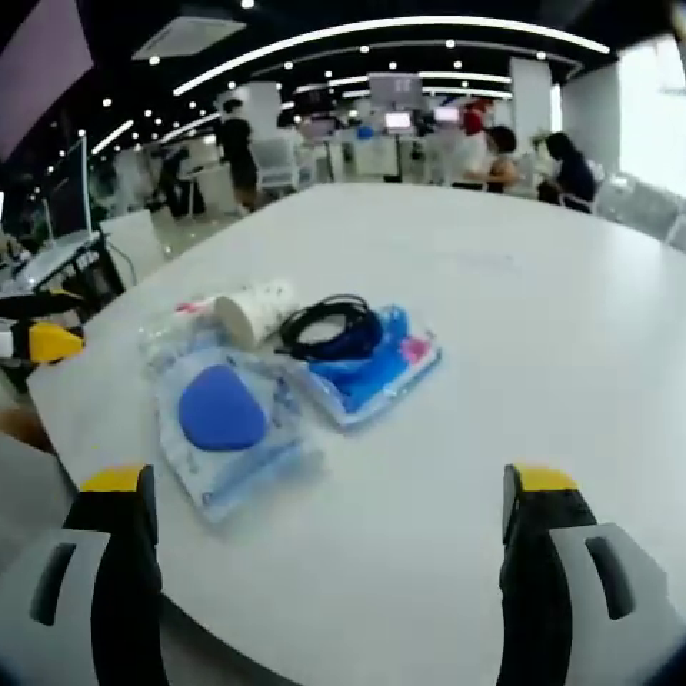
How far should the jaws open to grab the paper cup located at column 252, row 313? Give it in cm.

5.8

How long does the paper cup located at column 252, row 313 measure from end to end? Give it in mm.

92

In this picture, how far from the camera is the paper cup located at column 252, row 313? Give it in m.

0.311

